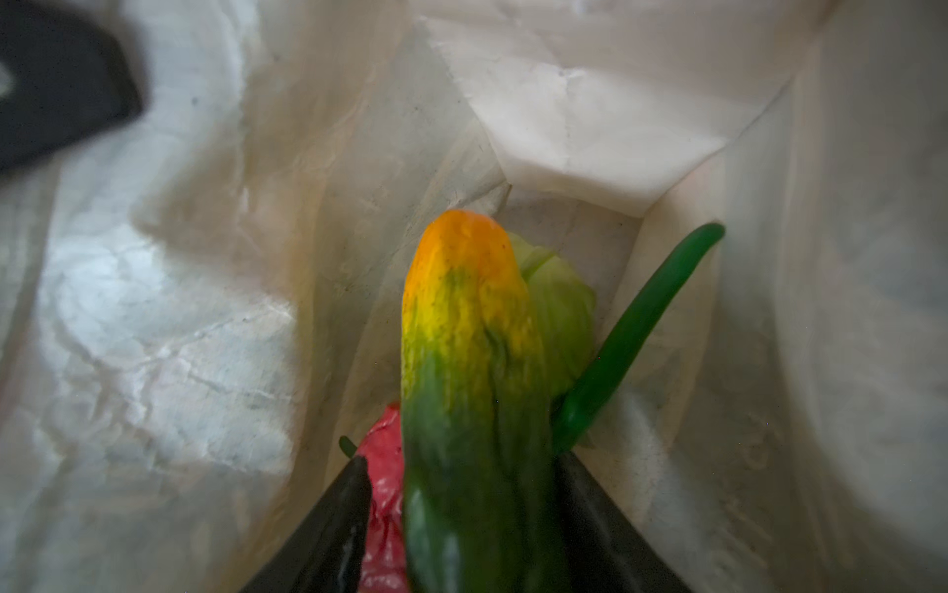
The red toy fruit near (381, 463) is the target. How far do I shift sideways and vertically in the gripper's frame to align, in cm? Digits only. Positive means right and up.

(-2.8, -2.3)

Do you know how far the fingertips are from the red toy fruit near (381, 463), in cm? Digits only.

4.1

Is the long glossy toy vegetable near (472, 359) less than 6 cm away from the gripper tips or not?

yes

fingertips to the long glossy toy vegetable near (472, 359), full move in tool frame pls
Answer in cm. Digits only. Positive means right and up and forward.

(0.4, 3.2, 0.7)

